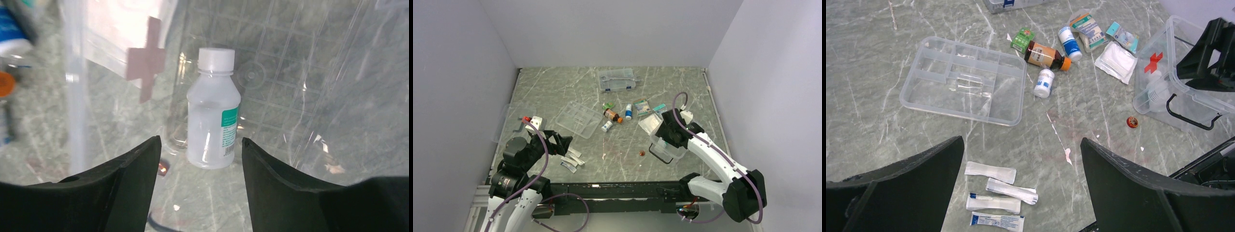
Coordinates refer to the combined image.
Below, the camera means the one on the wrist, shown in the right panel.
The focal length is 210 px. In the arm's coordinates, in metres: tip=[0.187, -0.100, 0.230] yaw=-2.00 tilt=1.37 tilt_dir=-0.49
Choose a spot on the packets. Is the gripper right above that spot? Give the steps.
Packets: at (995, 203)
Where the gripper would land: (992, 185)
Gap right in the image ≈ 0.007 m
Gap up in the image ≈ -0.024 m
Image right, in the arm's axes = (cos(yaw), sin(yaw)) = (cos(-2.00), sin(-2.00)) = (-0.416, -0.909)
Image up, in the arm's axes = (-sin(yaw), cos(yaw)) = (0.909, -0.416)
Move = gap right · image right + gap up · image up = 0.007 · (-0.416, -0.909) + (-0.024) · (0.909, -0.416) = (-0.025, 0.004) m
Goal = tip + move = (0.187, -0.100) + (-0.025, 0.004) = (0.162, -0.096) m
Length of the move = √((-0.025)² + 0.004²) = 0.025 m
Lined up (within 0.02 m)? 0.025 ≥ 0.02, so no
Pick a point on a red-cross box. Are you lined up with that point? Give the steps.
Red-cross box: at (1147, 92)
Where the gripper would land: (992, 185)
Gap right in the image ≈ 0.325 m
Gap up in the image ≈ 0.213 m
Image right, in the arm's axes = (cos(yaw), sin(yaw)) = (cos(-2.00), sin(-2.00)) = (-0.416, -0.909)
Image up, in the arm's axes = (-sin(yaw), cos(yaw)) = (0.909, -0.416)
Move = gap right · image right + gap up · image up = 0.325 · (-0.416, -0.909) + 0.213 · (0.909, -0.416) = (0.058, -0.384) m
Goal = tip + move = (0.187, -0.100) + (0.058, -0.384) = (0.245, -0.484) m
Length of the move = √(0.058² + (-0.384)²) = 0.388 m
Lined up (within 0.02 m)? 0.388 ≥ 0.02, so no
